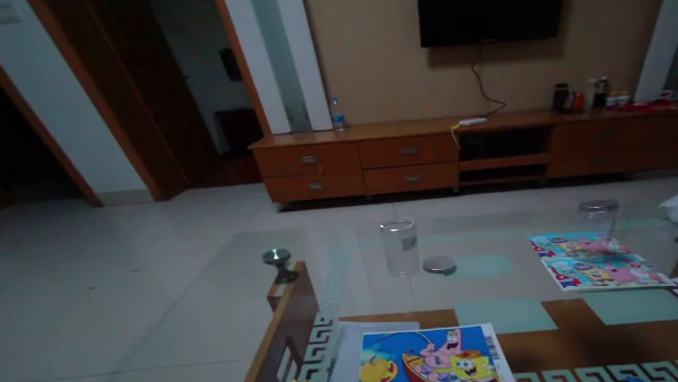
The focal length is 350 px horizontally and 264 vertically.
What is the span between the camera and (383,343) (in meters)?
0.39

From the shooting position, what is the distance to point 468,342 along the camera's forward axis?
36.7 cm

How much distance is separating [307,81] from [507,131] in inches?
41.25

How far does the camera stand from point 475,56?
1.84m

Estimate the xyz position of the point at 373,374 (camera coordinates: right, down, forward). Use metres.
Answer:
(0.035, 0.263, 0.348)

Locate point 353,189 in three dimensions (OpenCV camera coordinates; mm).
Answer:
(79, -4, 1792)

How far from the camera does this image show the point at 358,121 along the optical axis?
2.01 meters

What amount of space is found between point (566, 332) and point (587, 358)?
74 mm

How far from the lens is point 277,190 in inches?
73.03

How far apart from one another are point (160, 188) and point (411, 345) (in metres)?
2.33

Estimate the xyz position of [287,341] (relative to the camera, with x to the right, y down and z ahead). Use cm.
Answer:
(-9.5, 36.4, 62.2)

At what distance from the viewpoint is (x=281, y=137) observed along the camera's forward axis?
6.751 ft

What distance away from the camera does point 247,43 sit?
191.6cm

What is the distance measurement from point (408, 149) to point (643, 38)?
4.912ft

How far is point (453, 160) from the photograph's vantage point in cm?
170.9

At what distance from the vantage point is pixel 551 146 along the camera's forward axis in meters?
1.71
